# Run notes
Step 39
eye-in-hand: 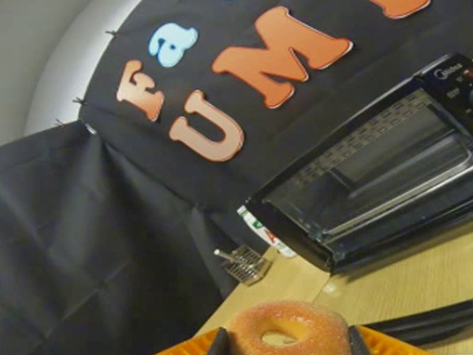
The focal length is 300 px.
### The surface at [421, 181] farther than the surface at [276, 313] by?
16.7 cm.

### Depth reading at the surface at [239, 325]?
12.9 cm.

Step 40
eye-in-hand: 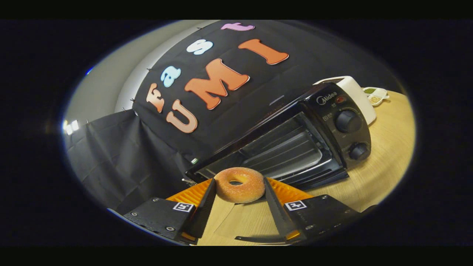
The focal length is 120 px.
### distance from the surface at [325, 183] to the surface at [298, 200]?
14.2 cm.

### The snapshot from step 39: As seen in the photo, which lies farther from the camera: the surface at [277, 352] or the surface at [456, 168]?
The surface at [456, 168].

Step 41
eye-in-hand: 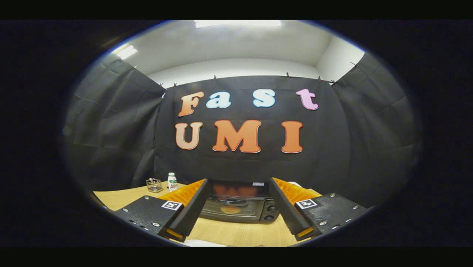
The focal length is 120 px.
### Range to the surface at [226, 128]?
97.4 cm.

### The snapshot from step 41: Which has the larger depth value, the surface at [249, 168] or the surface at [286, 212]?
The surface at [249, 168].

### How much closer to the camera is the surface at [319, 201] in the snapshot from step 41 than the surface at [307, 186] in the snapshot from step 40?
11.9 cm.

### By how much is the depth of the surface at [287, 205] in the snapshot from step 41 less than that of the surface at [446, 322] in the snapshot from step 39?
8.0 cm.

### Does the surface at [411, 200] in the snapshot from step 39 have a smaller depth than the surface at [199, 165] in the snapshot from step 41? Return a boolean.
True

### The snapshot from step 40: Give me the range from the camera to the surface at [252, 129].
16.9 cm.

